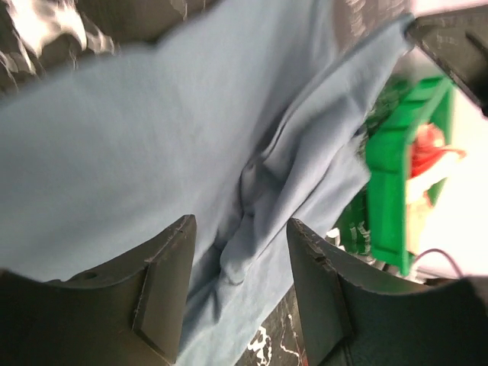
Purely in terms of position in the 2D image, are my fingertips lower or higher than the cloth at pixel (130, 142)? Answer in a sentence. The fingertips are lower in the 2D image.
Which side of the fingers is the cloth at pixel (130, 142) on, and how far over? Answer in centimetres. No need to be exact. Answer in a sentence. To line the gripper up with the cloth at pixel (130, 142), it needs to move 6 centimetres left.
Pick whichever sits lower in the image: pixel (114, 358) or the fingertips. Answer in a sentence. In the image, pixel (114, 358) appears lower than the fingertips.
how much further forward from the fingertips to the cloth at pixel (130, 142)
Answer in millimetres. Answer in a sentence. Along the tool axis, the cloth at pixel (130, 142) sits beyond the tool tip by 39 millimetres.
